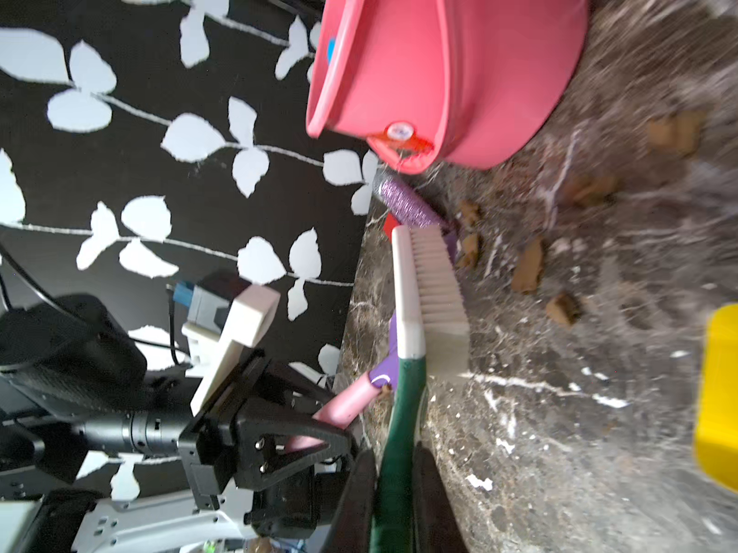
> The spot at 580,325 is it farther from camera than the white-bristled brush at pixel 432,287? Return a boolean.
true
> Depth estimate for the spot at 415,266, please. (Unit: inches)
Roughly 5.5 inches from the viewpoint.
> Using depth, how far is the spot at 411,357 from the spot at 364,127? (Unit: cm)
Roughly 20.5 centimetres.
